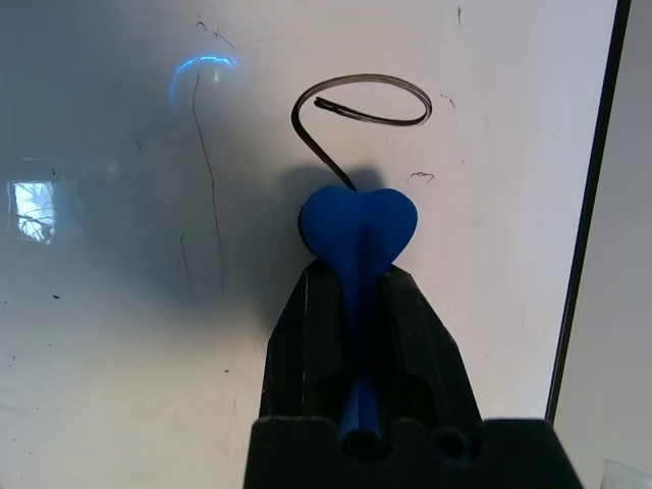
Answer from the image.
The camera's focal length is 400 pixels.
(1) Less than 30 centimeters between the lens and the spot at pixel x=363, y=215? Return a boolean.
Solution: True
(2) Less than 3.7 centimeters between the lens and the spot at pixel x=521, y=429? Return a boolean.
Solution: False
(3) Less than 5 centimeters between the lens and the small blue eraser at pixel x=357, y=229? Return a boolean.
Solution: False
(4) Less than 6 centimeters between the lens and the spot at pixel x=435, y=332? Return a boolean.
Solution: False
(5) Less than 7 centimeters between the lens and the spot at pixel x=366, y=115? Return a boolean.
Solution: False
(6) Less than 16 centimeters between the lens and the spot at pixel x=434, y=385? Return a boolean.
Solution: True
